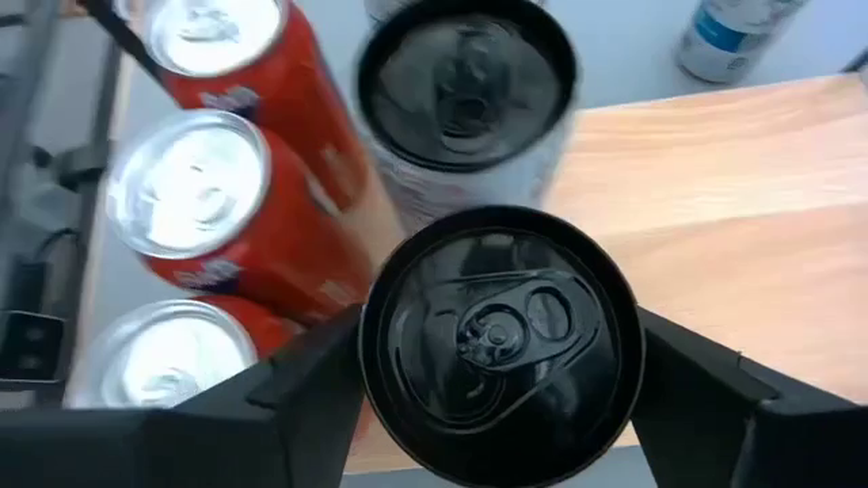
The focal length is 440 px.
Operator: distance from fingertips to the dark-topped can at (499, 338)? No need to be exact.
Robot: 0.02 metres.
